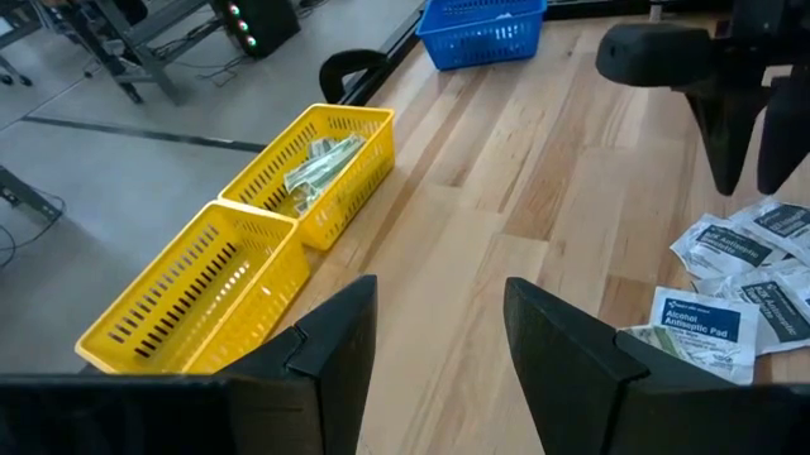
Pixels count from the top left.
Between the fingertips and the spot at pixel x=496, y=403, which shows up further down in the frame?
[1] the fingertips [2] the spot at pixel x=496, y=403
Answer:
[2] the spot at pixel x=496, y=403
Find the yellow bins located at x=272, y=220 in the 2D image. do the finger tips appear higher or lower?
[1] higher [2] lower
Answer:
[2] lower
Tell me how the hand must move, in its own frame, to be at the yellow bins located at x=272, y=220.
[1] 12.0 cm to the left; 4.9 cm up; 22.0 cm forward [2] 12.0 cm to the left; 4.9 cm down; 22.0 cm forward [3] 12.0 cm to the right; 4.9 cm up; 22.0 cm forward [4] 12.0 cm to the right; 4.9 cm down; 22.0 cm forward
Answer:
[2] 12.0 cm to the left; 4.9 cm down; 22.0 cm forward
